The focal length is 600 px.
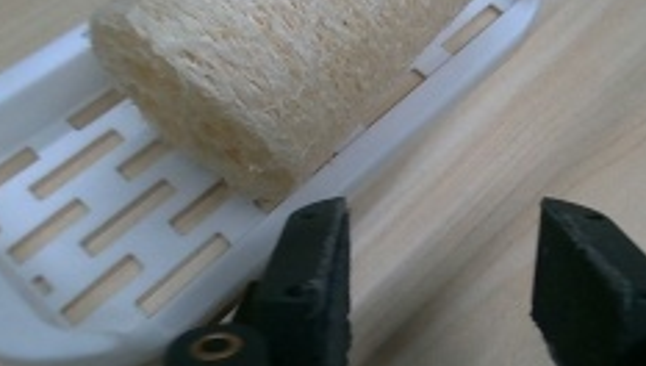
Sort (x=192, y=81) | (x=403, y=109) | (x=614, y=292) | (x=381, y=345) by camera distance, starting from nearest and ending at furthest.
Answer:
(x=614, y=292) < (x=192, y=81) < (x=381, y=345) < (x=403, y=109)

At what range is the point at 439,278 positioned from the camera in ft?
0.422

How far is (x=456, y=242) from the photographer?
0.132 meters

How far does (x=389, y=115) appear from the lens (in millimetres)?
142

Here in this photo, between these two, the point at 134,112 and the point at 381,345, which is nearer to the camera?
the point at 381,345

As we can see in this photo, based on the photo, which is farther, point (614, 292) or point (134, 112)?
point (134, 112)

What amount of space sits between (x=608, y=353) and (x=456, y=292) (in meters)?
0.056

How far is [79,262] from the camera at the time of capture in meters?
0.129

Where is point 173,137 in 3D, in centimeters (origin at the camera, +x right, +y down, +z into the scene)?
(-3.0, -0.9, 12.6)

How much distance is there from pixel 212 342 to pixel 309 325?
0.011m

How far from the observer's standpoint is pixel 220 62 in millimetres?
97

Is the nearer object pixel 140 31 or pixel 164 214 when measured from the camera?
pixel 140 31

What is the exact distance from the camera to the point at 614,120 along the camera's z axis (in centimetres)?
14.7

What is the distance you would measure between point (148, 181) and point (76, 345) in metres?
0.041

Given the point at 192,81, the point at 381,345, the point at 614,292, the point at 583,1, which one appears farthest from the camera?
the point at 583,1

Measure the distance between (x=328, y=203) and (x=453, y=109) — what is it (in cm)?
6.4

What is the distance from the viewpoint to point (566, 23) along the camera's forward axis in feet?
0.531

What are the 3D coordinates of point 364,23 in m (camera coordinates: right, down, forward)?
(0.008, -0.028, 0.108)

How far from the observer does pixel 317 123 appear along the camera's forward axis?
0.108m

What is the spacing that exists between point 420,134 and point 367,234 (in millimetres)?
29

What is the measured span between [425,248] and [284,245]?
0.180 ft

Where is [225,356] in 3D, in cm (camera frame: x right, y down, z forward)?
(-1.1, 2.0, 6.8)

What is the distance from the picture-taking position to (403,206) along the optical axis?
13.7 cm
